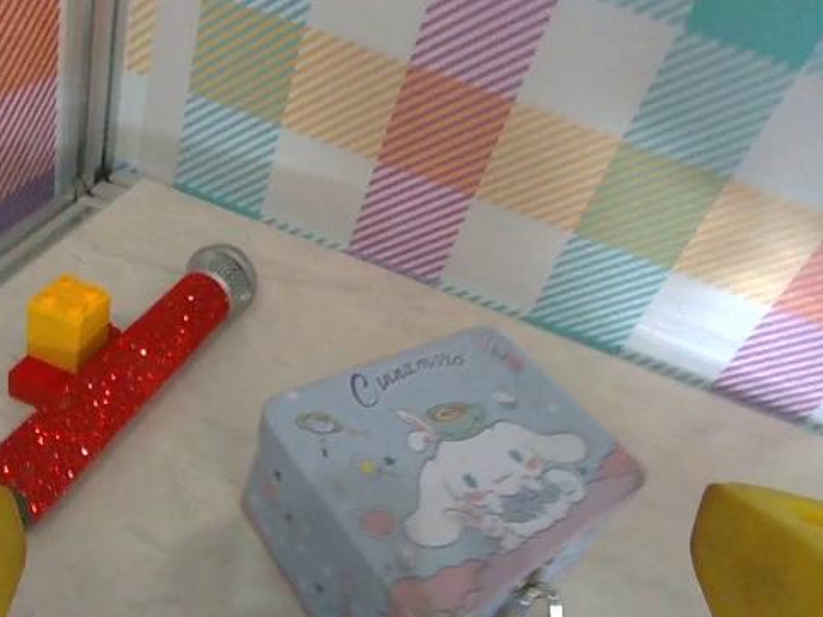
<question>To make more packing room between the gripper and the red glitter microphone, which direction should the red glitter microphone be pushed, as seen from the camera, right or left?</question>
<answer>left</answer>
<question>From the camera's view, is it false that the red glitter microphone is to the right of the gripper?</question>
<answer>yes</answer>
